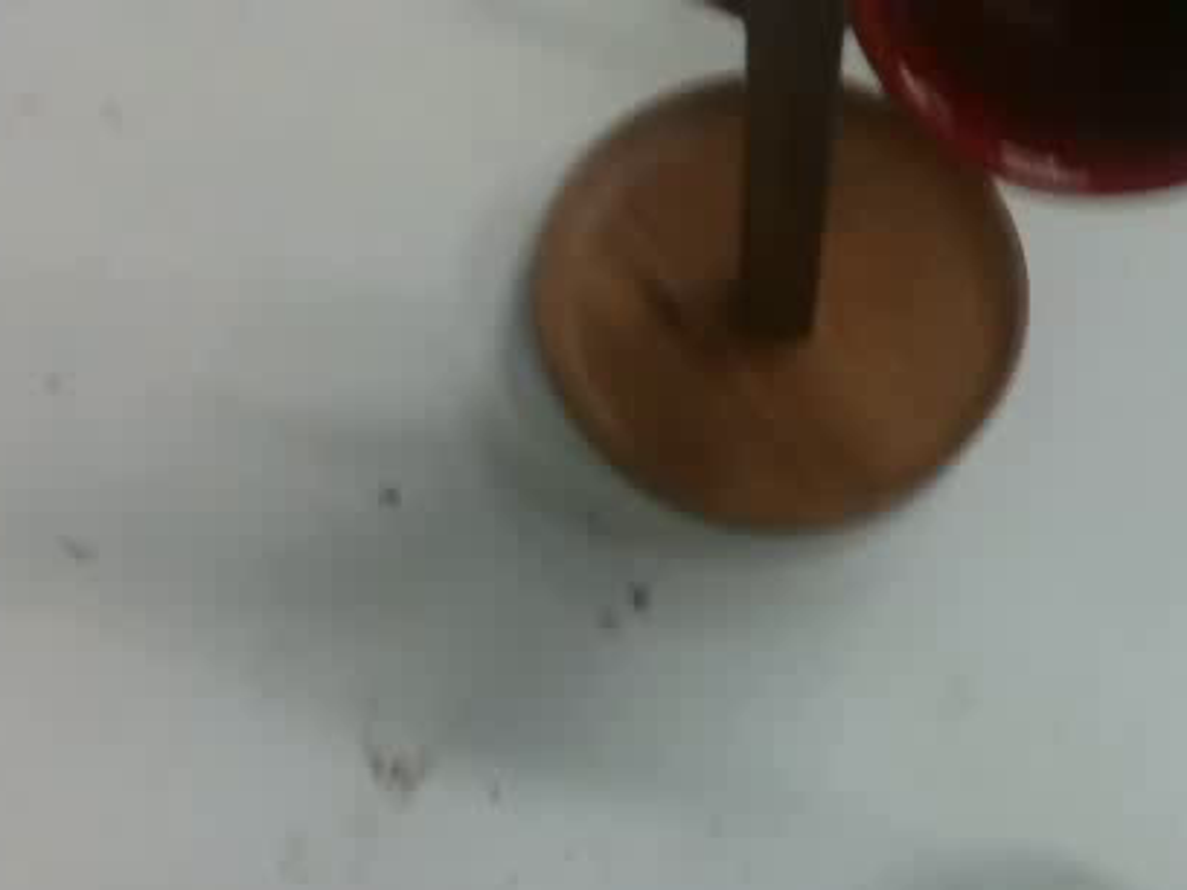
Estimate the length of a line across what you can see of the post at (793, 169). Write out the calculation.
Real span ≈ 2.1 cm
Edge pixels: (745, 168), (830, 170)
Span in the image = √((830 − 745)² + (170 − 168)²) = 85 px
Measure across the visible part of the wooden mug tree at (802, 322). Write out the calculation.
Real span ≈ 14.4 cm
Edge pixels: (632, 119), (931, 476)
Span in the image = √((931 − 632)² + (476 − 119)²) = 466 px
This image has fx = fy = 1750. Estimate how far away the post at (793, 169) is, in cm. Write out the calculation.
Distance = focal length × real span / span in the image = 1750 × 2.1 / 85 = 43.2 cm
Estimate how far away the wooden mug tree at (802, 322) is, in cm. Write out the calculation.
Distance = focal length × real span / span in the image = 1750 × 14.4 / 466 = 54.1 cm
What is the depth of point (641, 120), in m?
0.540
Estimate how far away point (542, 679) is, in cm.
51.0
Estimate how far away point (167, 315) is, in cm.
54.5
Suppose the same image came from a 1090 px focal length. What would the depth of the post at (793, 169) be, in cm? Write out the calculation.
Distance = focal length × real span / span in the image = 1090 × 2.1 / 85 = 26.9 cm
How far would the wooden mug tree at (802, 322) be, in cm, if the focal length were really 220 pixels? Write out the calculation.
Distance = focal length × real span / span in the image = 220 × 14.4 / 466 = 6.8 cm
